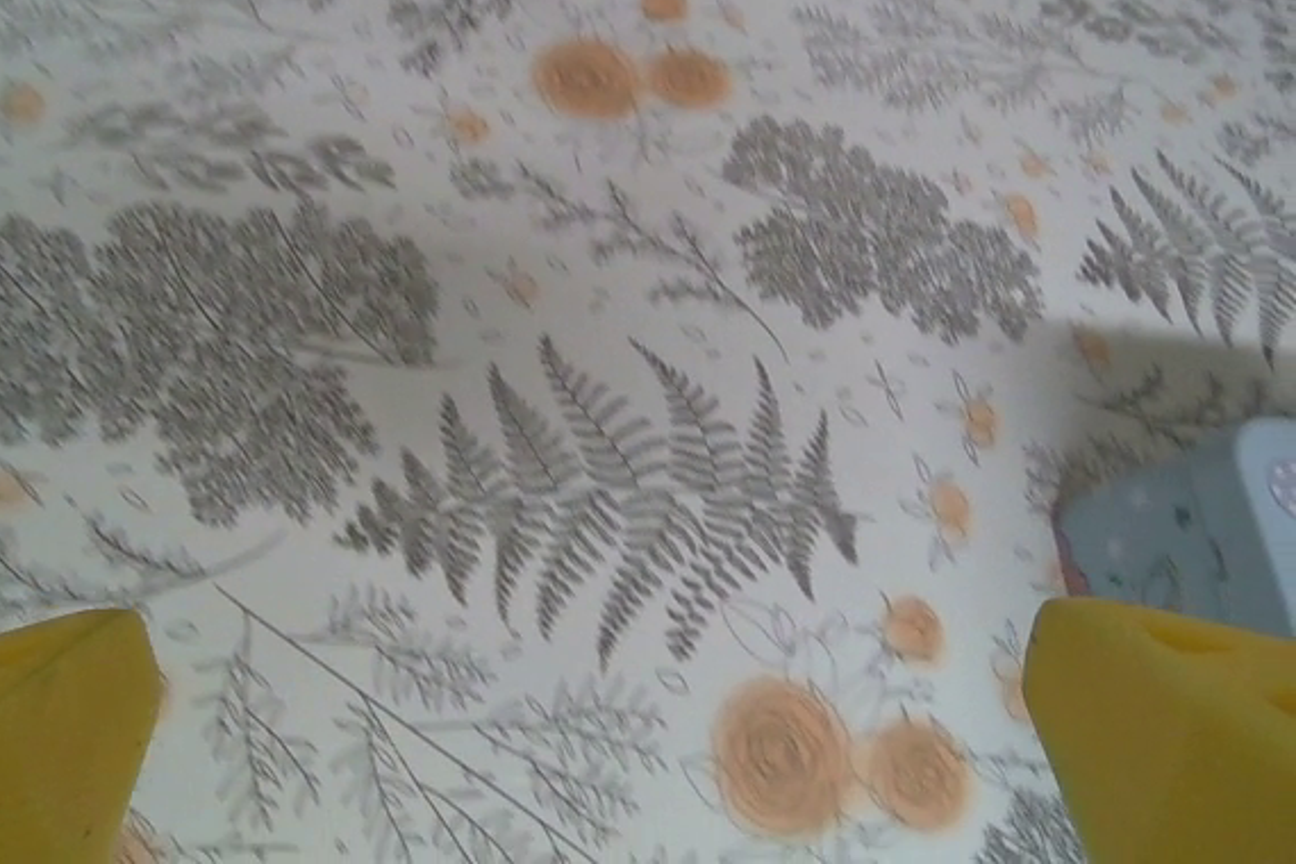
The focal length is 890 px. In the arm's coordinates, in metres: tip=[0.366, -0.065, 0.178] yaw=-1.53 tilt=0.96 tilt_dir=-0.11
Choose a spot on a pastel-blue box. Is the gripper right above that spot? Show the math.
Pastel-blue box: pixel (1188, 535)
Spot straight below the gripper: (464, 735)
Offset right in the picture ~ 0.189 m
Offset up in the picture ~ 0.046 m
Picture right, in the arm's axes = (cos(yaw), sin(yaw)) = (cos(-1.53), sin(-1.53)) = (0.041, -0.999)
Picture up, in the arm's axes = (-sin(yaw), cos(yaw)) = (0.999, 0.041)
Move = offset right * picture right + offset up * picture up = 0.189 * (0.041, -0.999) + 0.046 * (0.999, 0.041) = (0.054, -0.187) m
Goal = tip + move = (0.366, -0.065) + (0.054, -0.187) = (0.420, -0.252) m
Distance to move = sqrt(0.054**2 + (-0.187)**2) = 0.195 m
Lined up (within 0.02 m)? 0.195 >= 0.02, so no
